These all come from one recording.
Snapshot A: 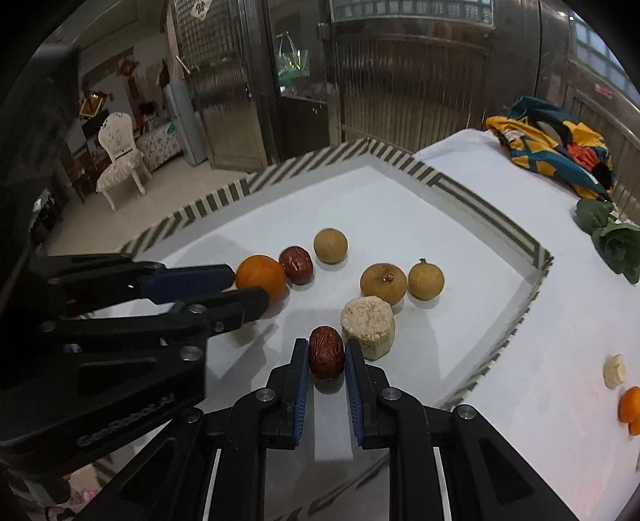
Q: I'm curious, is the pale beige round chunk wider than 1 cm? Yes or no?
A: yes
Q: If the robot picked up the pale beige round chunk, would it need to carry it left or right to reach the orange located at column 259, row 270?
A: left
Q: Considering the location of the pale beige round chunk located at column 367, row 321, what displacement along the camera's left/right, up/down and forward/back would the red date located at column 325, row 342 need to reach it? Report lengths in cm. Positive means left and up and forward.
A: -2.2, +0.9, +0.8
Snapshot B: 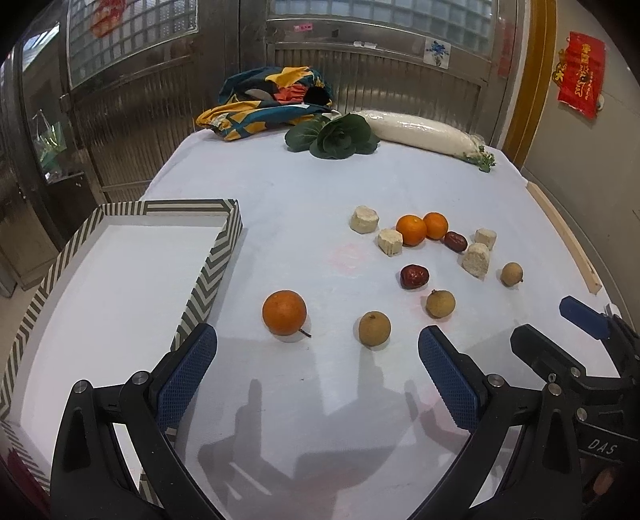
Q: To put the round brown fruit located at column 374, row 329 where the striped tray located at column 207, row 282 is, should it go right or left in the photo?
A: left
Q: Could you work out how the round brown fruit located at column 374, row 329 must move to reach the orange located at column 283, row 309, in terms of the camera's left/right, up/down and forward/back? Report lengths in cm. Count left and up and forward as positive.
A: +6.3, +1.5, -0.1
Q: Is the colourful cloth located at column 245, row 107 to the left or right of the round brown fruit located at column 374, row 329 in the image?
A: left
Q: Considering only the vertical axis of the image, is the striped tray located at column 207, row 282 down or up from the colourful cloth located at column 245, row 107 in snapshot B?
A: down
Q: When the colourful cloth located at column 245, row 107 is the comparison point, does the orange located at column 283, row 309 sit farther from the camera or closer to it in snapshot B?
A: closer
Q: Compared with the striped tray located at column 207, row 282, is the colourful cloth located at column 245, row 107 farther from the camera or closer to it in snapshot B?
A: farther
